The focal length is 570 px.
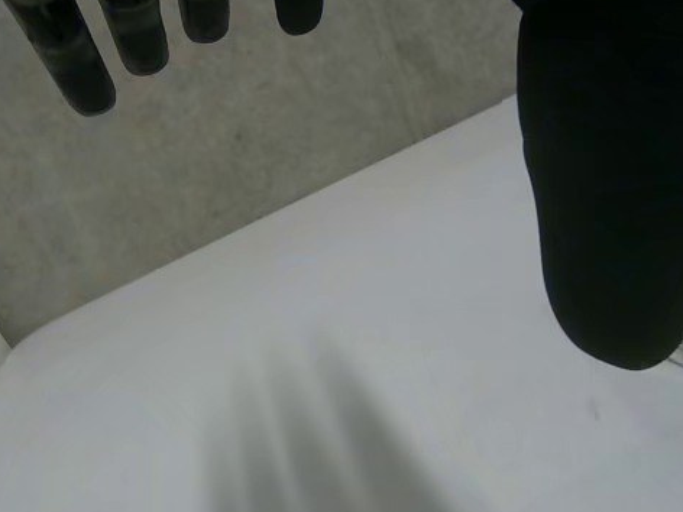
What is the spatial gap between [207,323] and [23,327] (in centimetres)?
31.2

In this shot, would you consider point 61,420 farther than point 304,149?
No

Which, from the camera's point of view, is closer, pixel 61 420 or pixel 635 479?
pixel 635 479

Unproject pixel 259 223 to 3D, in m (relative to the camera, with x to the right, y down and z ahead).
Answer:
(-0.099, -0.040, 0.684)

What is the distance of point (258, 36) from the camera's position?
647mm

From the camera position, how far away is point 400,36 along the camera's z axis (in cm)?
69.0

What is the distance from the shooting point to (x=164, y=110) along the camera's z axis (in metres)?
0.64

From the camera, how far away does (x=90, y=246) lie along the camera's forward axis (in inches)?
26.19

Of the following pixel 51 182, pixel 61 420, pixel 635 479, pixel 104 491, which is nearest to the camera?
pixel 635 479

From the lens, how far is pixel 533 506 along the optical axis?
21.5 cm

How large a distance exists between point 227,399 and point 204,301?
18.8 cm

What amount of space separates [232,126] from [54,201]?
8.80 inches

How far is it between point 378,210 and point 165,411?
30.2 cm

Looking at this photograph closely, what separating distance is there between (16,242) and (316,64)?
409 mm

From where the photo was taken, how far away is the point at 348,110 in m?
0.70

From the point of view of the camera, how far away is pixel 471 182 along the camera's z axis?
0.57 metres

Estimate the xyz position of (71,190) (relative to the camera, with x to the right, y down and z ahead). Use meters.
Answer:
(-0.312, -0.076, 0.641)

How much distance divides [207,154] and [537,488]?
0.55 m

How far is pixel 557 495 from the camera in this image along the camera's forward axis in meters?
0.22

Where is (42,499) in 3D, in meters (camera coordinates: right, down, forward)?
(-0.190, 0.155, 0.352)

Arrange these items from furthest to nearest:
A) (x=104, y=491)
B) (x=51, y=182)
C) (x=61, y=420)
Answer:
(x=51, y=182), (x=61, y=420), (x=104, y=491)

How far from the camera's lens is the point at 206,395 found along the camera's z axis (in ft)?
1.29
